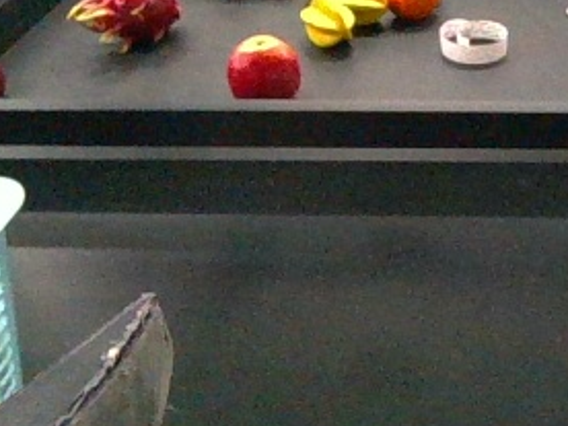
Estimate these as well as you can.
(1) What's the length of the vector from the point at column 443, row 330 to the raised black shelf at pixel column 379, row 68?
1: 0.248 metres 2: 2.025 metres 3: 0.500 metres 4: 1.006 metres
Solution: 3
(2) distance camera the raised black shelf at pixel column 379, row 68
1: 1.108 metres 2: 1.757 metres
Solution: 1
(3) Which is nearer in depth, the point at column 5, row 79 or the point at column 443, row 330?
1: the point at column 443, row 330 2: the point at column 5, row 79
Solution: 1
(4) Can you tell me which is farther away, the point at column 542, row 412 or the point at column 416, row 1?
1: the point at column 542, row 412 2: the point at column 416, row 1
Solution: 2
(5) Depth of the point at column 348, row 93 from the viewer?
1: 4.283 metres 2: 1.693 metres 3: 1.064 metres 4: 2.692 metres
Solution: 3
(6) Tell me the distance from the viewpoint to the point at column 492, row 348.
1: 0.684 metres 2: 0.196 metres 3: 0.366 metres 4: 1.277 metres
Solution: 1
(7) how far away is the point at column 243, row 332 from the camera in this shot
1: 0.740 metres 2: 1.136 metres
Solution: 1
